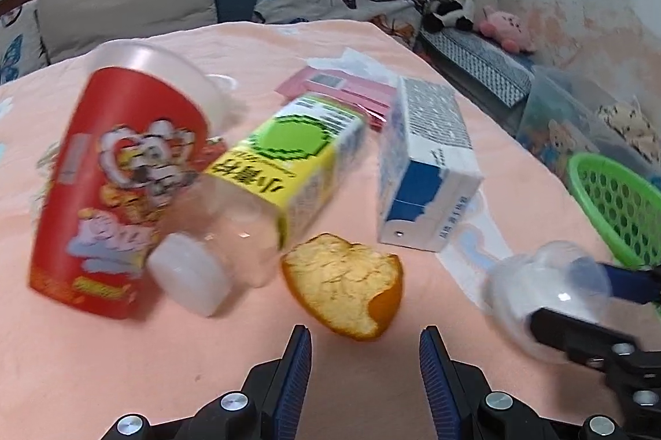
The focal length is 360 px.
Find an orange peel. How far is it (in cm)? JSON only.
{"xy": [343, 284], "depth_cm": 15.6}
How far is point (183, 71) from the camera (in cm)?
13.1
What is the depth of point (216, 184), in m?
0.16
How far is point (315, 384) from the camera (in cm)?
15.1
